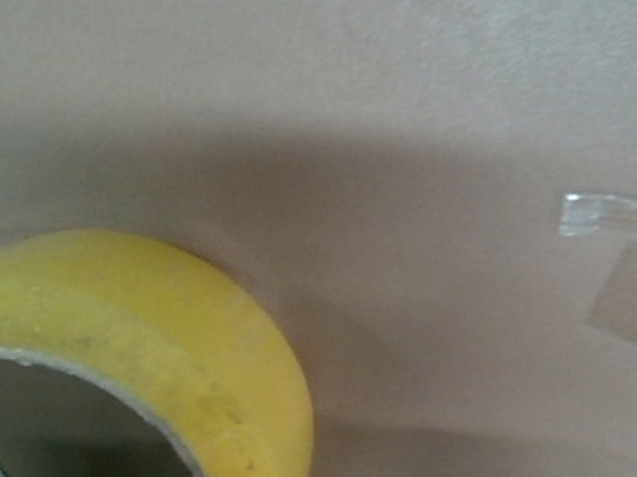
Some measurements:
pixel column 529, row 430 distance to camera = 7.3 in
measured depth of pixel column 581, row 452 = 7.2 in
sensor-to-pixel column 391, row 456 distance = 7.5 in
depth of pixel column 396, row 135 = 6.8 in
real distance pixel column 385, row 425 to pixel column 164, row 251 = 2.9 in
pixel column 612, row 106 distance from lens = 6.5 in
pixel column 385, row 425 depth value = 7.4 in
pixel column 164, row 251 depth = 7.0 in
